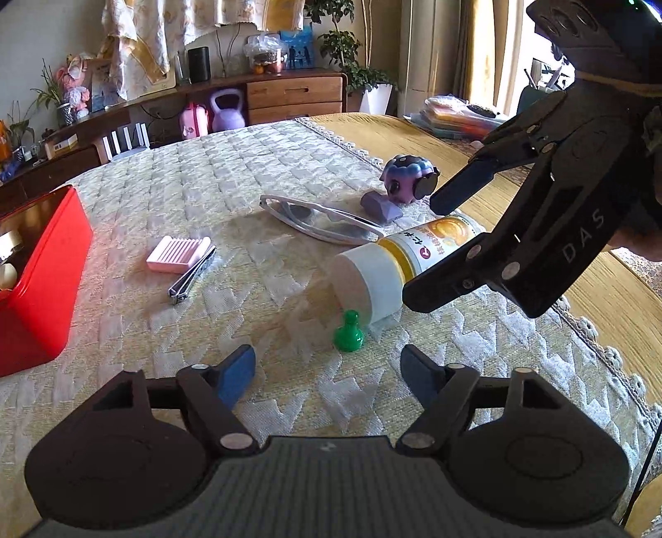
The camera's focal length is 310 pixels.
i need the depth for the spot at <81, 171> 118 cm
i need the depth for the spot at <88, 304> 19 cm
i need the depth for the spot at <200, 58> 126 cm
